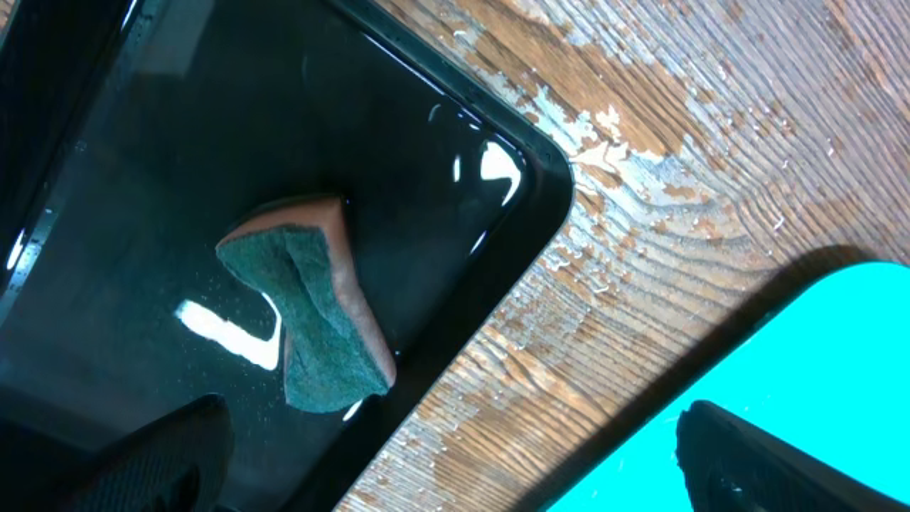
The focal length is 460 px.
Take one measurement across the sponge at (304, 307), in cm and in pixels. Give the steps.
Physical span ≈ 9.7 cm
Endpoints: (272, 208), (338, 410)
Span in the image = √((338 − 272)² + (410 − 208)²) = 213 px
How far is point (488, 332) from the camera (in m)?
0.242
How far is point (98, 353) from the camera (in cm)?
22.1
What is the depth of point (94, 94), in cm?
18.0
